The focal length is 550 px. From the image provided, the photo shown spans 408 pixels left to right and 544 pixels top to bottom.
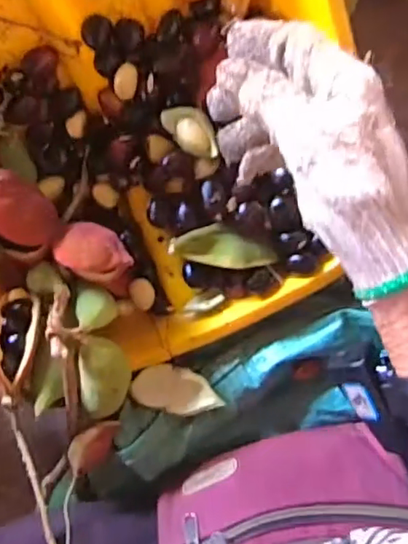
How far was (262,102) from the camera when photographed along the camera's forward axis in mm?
301

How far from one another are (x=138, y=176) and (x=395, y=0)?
26.3 cm

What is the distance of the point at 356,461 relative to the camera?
0.42 meters

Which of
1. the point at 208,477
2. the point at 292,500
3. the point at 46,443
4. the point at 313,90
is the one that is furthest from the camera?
the point at 46,443

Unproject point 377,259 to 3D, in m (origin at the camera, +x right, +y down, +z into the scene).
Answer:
(0.092, -0.007, 0.299)

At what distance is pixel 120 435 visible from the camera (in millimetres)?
446

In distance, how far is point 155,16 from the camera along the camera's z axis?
428 mm

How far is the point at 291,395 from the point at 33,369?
0.21m

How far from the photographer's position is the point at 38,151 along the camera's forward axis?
45.8 centimetres

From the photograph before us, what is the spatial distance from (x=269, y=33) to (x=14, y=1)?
0.663ft

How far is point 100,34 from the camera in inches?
16.09

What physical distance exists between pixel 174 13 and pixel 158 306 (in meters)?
0.24

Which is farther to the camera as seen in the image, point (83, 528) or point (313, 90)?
point (83, 528)

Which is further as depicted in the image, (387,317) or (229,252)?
(229,252)

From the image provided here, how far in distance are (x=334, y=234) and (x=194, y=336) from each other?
0.591ft

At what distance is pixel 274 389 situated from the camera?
477mm

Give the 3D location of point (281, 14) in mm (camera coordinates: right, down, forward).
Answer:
(58, -195, 414)

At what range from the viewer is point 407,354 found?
32.4 centimetres

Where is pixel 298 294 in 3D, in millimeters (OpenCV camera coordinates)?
(74, 18, 441)

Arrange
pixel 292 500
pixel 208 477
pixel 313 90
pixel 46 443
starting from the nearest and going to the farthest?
1. pixel 313 90
2. pixel 292 500
3. pixel 208 477
4. pixel 46 443

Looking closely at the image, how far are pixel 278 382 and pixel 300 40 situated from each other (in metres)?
0.28

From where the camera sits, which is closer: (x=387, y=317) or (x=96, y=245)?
(x=387, y=317)

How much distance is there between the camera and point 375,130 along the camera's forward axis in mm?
292
